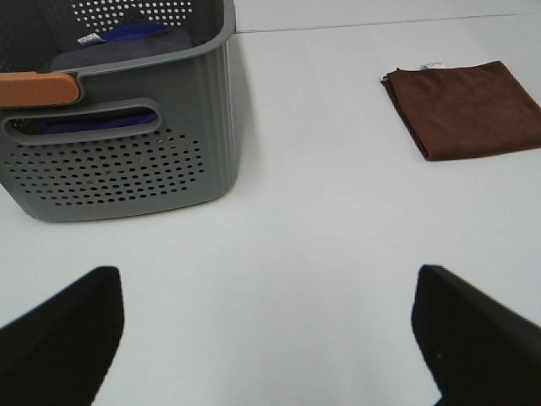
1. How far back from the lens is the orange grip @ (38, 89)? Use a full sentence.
The estimated depth of the orange grip @ (38, 89) from the camera is 286mm.
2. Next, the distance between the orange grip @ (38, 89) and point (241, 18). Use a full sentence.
The distance from the orange grip @ (38, 89) to point (241, 18) is 459mm.
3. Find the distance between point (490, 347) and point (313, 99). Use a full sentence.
The distance separating point (490, 347) and point (313, 99) is roughly 486mm.
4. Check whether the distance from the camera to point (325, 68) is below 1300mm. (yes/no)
yes
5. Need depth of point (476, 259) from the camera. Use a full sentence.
The distance between the lens and point (476, 259) is 394mm.
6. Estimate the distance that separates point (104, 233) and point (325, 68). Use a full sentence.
Between point (104, 233) and point (325, 68), the distance is 365mm.
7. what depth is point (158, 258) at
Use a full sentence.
Point (158, 258) sits 403mm from the camera.
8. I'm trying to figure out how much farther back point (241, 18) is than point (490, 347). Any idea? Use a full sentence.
The distance from the camera to point (241, 18) exceeds that to point (490, 347) by 596mm.
